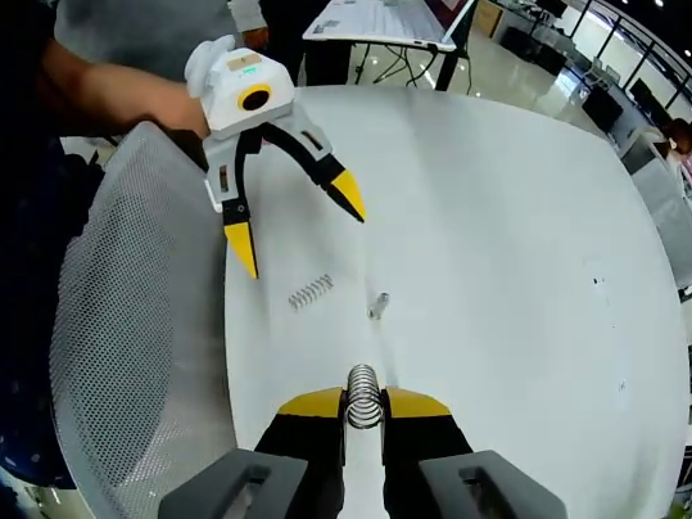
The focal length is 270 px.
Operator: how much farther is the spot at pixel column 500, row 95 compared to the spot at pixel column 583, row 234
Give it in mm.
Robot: 1632
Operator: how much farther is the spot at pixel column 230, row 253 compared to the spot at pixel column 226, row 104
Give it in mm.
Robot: 155
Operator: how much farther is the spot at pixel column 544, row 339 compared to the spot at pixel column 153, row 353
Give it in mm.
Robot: 70
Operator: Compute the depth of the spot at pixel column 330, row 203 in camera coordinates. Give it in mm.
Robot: 359
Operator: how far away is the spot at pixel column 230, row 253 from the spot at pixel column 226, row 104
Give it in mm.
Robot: 197
